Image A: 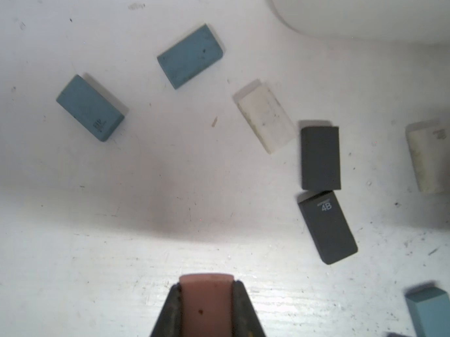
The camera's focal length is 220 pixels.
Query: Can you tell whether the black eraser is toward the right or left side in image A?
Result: right
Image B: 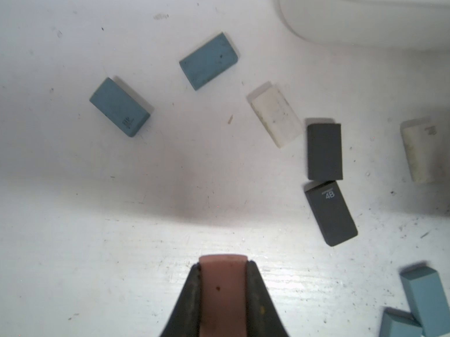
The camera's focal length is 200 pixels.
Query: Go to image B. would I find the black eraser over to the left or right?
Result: right
